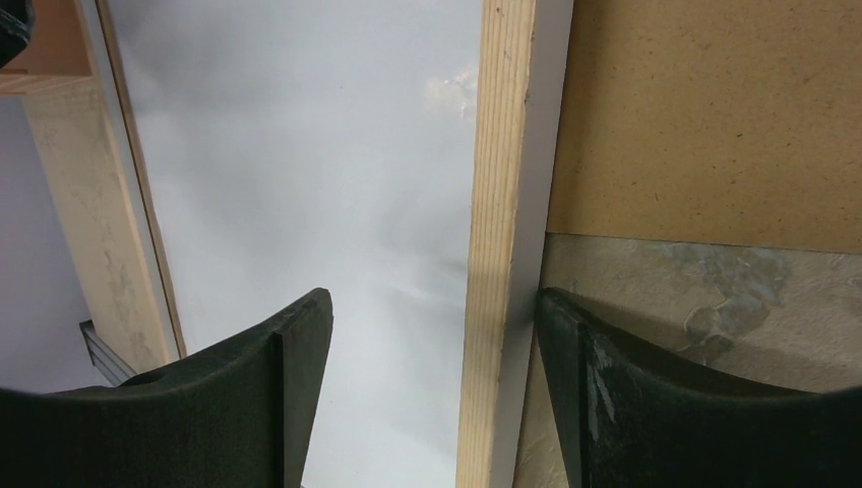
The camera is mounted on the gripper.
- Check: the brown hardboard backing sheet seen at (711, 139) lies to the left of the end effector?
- No.
